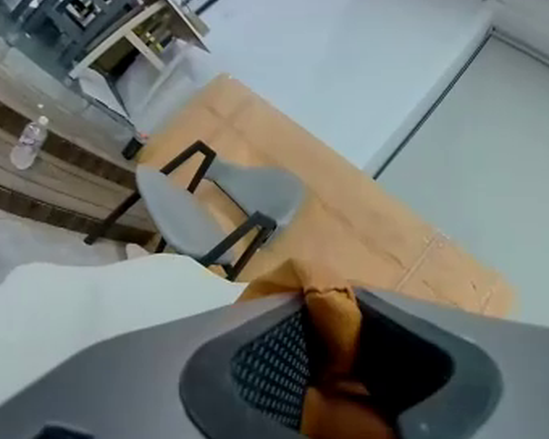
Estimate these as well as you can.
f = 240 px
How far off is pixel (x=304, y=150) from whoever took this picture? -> 1.099 m.
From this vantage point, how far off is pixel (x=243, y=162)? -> 1.210 m.
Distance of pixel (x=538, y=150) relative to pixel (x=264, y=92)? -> 1.645 m.
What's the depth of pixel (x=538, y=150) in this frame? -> 0.788 m.
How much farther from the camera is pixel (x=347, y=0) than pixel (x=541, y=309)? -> 0.574 m.
